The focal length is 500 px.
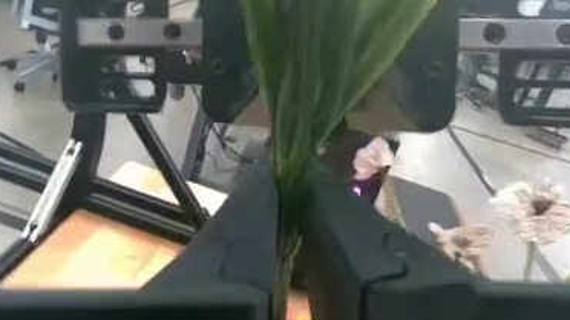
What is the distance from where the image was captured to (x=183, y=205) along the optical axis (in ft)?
2.46

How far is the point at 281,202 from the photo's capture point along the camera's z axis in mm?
96

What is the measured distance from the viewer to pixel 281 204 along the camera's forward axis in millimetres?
96

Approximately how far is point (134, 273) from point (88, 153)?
18.9 cm

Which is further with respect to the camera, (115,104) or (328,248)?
(115,104)

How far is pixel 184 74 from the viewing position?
0.570ft

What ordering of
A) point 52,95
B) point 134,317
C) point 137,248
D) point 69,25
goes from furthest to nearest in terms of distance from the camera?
point 52,95, point 137,248, point 69,25, point 134,317

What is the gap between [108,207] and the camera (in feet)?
2.45

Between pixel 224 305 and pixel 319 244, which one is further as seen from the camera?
pixel 319 244

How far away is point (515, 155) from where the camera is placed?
480.1cm

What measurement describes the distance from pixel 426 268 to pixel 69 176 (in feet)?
2.32

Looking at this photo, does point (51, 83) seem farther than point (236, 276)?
Yes

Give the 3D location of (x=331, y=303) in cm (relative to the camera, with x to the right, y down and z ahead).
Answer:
(0.7, 2.2, 7.9)

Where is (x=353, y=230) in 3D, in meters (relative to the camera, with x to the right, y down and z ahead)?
(0.010, 0.010, 0.078)

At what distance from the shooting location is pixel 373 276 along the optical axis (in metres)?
0.07

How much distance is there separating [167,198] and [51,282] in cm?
25.5

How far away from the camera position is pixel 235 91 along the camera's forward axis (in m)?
0.17

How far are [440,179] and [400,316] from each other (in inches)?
149.52

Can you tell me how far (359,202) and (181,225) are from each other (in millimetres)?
699

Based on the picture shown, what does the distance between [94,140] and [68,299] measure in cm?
73.0

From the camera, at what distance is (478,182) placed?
386.3cm

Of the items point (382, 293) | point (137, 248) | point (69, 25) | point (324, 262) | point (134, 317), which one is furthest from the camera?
point (137, 248)

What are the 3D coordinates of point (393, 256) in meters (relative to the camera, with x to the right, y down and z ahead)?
(0.014, 0.013, 0.070)
